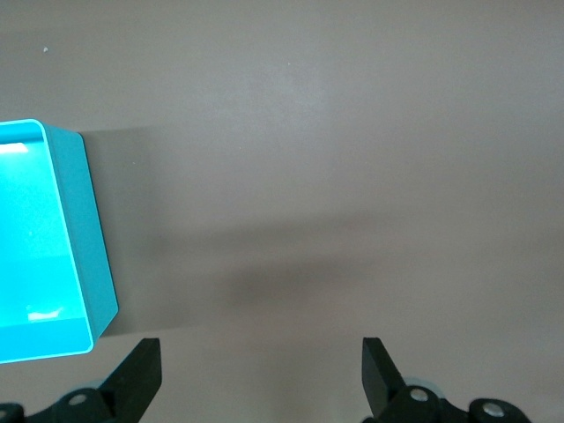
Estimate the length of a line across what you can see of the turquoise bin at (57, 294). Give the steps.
True size ≈ 32.3 cm
Edges: (59, 129), (59, 355)
Apparent size = 355 - 129 = 226 px
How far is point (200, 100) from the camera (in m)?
0.512
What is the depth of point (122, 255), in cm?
55.7
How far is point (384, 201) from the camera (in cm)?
54.8
